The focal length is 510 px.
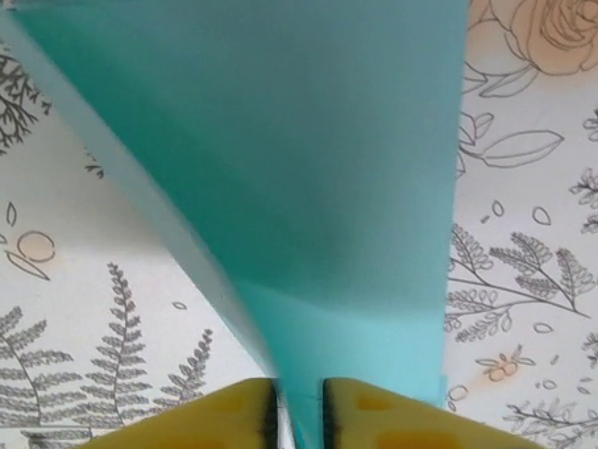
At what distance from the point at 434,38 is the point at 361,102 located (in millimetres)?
19

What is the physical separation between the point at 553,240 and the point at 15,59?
130 mm

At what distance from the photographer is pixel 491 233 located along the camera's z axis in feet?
0.425

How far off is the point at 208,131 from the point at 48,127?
0.031 meters

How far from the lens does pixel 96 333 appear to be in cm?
11.9

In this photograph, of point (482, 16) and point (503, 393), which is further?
point (503, 393)

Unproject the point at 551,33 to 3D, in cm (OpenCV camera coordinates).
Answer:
(5.4, -4.1, 11.0)

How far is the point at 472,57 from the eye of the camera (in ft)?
0.355

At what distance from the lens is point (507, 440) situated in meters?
0.067

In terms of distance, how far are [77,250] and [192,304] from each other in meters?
0.029

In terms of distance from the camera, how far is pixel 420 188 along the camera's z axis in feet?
0.383

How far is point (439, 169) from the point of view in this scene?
117 millimetres

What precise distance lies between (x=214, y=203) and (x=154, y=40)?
34 millimetres

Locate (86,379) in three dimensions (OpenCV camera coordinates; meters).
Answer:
(-0.052, 0.038, 0.124)

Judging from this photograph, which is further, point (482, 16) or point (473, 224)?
point (473, 224)

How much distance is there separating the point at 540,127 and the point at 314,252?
60 mm

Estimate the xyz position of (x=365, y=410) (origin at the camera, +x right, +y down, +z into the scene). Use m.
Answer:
(0.010, 0.027, 0.077)

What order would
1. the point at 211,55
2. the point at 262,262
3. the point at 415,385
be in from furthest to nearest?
the point at 415,385 > the point at 262,262 > the point at 211,55

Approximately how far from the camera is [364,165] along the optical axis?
0.110 meters

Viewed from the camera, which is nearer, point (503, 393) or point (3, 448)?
point (3, 448)

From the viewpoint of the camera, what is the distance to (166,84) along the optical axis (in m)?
0.095

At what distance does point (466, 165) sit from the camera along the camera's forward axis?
0.392ft

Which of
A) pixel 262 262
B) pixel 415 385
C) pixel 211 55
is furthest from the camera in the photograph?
pixel 415 385
